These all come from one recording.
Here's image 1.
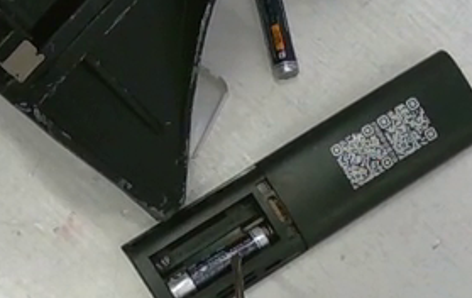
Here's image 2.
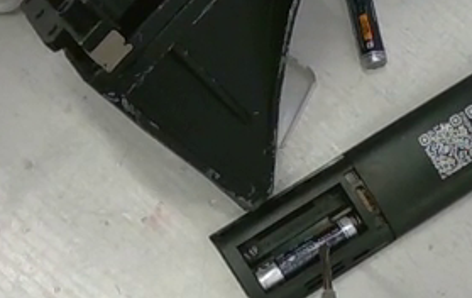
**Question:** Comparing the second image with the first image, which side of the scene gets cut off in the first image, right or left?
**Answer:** left

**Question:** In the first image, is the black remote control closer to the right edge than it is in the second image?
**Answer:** no

